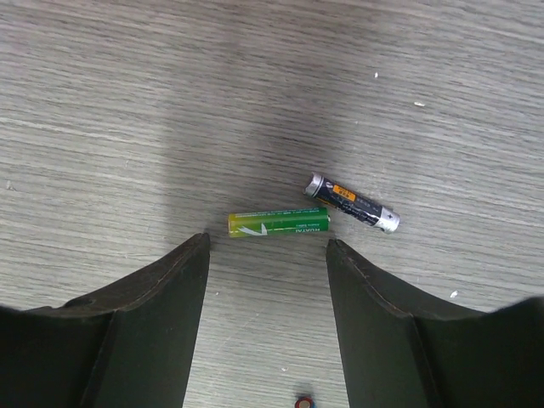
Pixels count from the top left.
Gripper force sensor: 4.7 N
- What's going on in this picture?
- Two black gripper fingers are positioned on either side of a green battery-like cylinder, with a dark one beside it, over a grey wood-grain surface.
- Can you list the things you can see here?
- Two black gripper fingers, a green cylinder, a dark cylinder with silver ends, a small dark round object and a few pale specks on a grey wood-grain surface.
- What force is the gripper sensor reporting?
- 4.7 N
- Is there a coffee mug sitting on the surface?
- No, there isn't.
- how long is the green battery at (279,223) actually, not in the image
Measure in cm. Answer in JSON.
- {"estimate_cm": 4.2}
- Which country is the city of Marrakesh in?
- Marrakesh is in Morocco.
